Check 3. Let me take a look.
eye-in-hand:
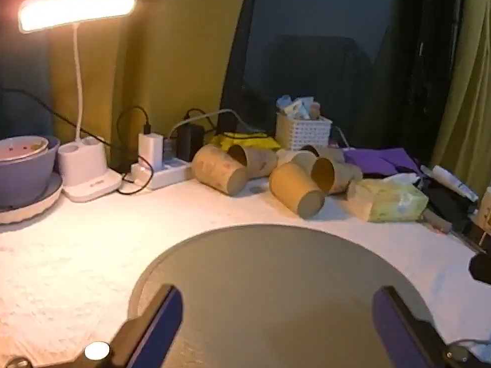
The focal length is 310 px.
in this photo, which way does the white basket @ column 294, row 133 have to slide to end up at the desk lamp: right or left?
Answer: Left
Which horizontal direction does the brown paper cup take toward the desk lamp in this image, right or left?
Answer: Left
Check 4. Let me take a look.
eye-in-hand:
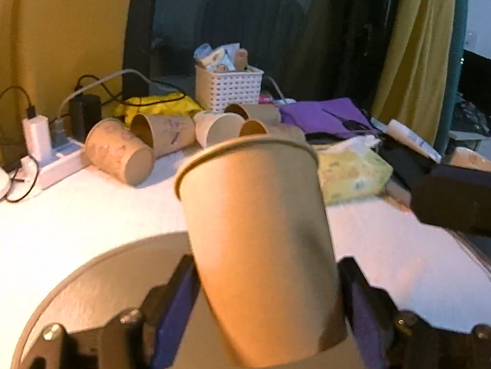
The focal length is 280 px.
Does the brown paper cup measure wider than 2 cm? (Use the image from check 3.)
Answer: Yes
